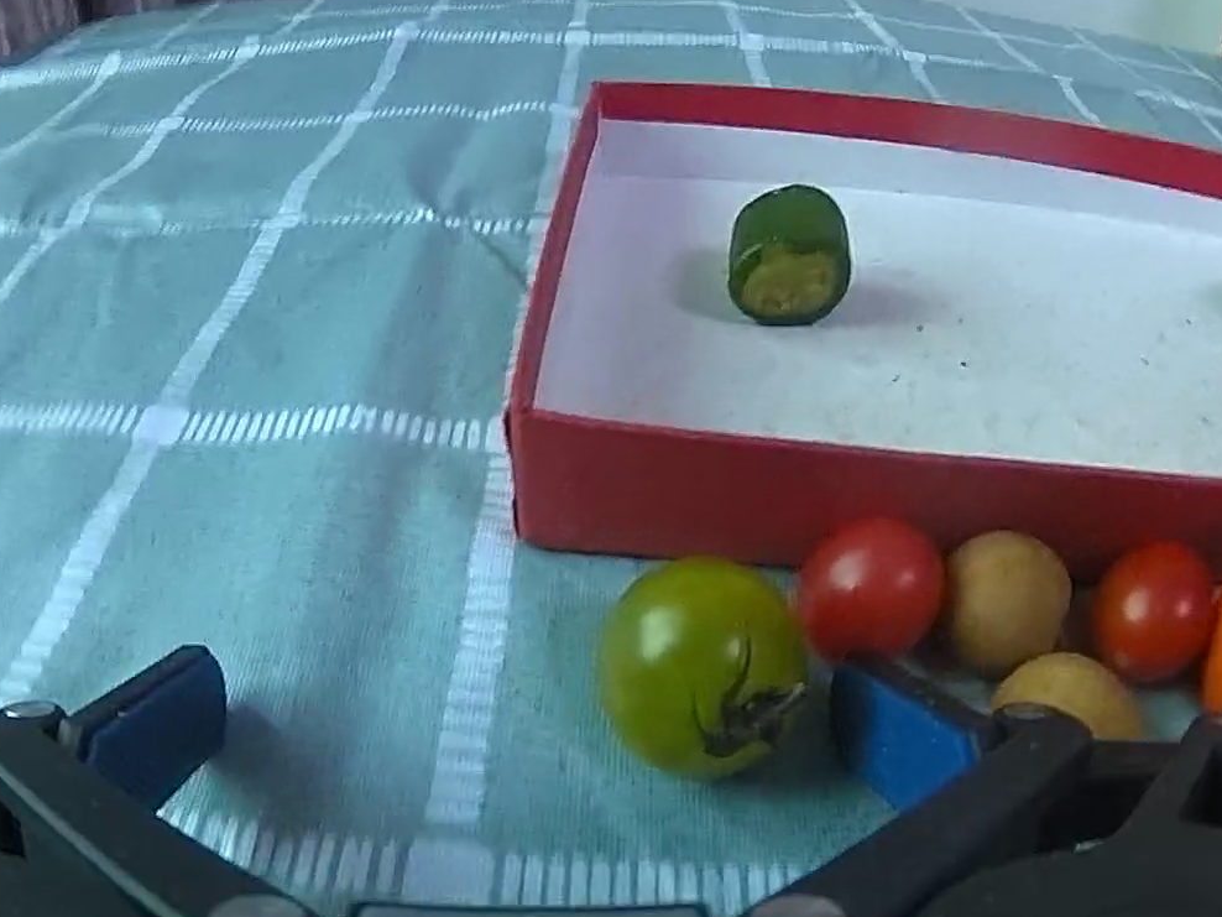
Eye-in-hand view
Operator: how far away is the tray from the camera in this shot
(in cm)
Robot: 22.9
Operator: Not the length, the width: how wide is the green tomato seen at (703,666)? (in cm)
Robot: 3.1
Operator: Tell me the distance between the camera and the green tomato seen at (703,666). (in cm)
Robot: 12.8
